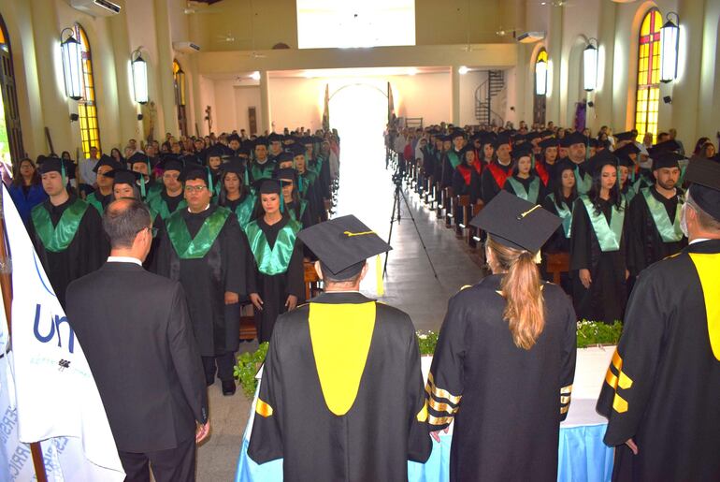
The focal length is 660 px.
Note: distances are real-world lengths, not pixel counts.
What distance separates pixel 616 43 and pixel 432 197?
265 inches

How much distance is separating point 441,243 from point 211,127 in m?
20.1

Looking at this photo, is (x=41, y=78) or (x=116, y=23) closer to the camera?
(x=41, y=78)

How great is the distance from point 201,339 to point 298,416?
289 cm

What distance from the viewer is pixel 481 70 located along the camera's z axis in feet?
104

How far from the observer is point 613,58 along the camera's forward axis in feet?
56.9

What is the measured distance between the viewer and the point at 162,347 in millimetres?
2996

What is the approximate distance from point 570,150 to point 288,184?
3.94 meters

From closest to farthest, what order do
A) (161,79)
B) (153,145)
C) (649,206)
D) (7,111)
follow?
1. (649,206)
2. (7,111)
3. (153,145)
4. (161,79)

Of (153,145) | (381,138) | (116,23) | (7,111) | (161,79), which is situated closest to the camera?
(7,111)

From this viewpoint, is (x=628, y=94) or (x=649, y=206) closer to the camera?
(x=649, y=206)

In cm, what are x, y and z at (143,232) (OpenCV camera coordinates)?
(-99, -4, 301)

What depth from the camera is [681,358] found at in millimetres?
2885

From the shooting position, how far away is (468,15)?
97.0ft

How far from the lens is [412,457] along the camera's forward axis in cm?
276

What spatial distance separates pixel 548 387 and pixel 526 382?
0.36 ft

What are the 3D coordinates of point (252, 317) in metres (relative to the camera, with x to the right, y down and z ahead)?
(-1.07, 0.76, 6.58)

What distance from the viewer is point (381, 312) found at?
8.34ft

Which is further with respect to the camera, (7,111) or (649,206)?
(7,111)

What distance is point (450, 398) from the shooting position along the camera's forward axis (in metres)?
2.81

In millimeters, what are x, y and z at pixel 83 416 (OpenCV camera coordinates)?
(-1111, 703, 2652)

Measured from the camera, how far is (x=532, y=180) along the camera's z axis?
27.0ft

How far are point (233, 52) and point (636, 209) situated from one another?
72.1ft
